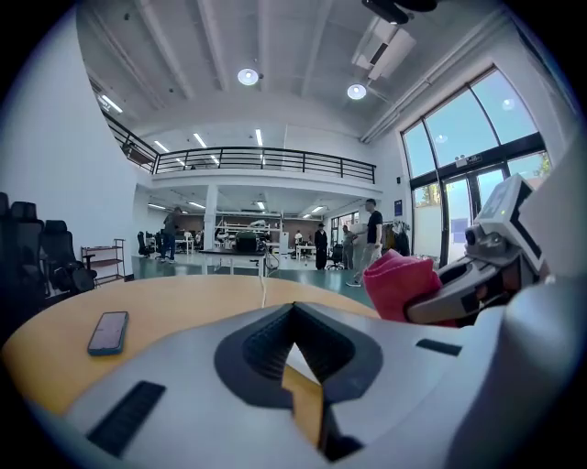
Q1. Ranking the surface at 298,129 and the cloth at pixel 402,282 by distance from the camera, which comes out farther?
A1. surface at 298,129

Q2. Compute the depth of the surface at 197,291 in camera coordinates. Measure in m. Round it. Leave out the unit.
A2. 0.5

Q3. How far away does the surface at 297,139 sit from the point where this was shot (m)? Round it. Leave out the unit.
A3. 4.4

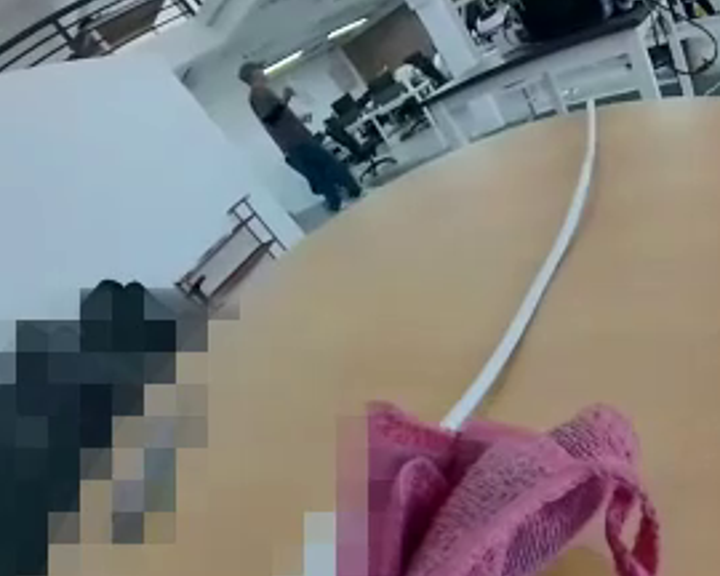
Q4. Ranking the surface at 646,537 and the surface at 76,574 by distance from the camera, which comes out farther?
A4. surface at 76,574

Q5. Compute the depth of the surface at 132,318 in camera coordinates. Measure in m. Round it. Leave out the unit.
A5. 2.4

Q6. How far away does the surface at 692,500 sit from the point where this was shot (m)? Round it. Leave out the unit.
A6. 0.1

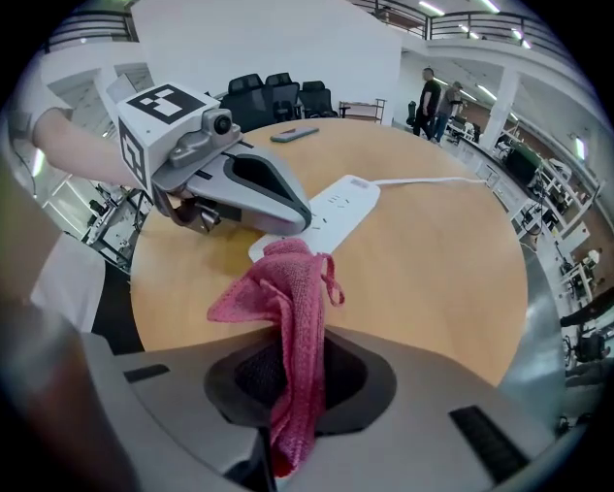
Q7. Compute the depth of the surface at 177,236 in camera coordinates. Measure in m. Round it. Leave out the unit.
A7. 0.2

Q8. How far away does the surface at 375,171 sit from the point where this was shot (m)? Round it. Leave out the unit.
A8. 0.3

